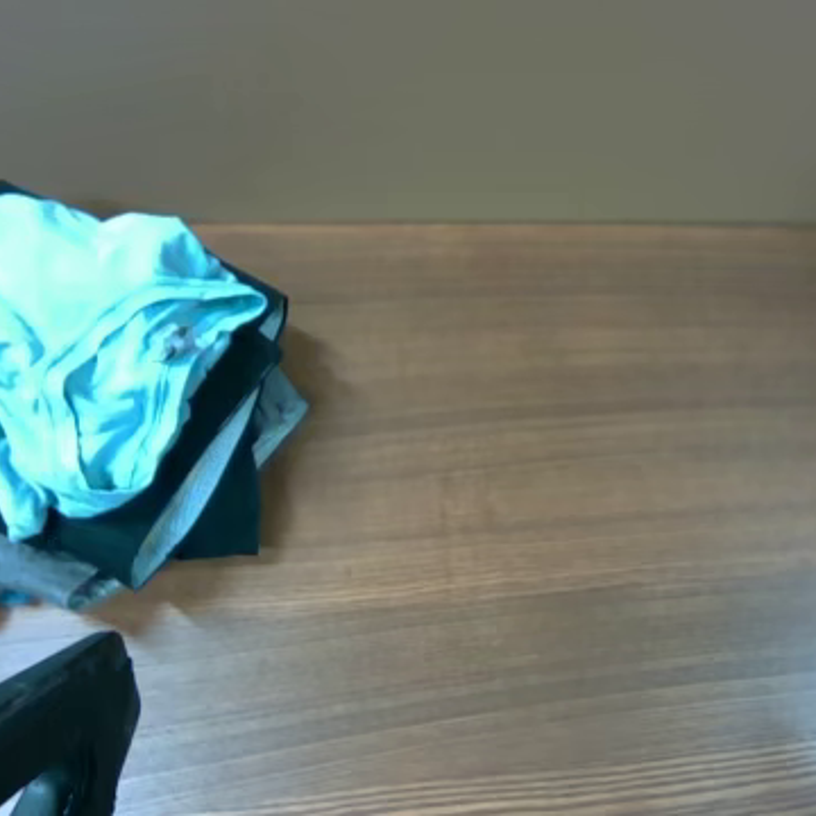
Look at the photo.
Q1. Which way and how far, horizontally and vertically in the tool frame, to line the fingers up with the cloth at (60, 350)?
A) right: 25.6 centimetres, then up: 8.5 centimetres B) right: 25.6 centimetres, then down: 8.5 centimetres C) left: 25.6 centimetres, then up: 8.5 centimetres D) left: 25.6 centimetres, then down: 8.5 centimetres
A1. D) left: 25.6 centimetres, then down: 8.5 centimetres

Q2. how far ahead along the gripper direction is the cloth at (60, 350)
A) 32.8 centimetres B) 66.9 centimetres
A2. A) 32.8 centimetres

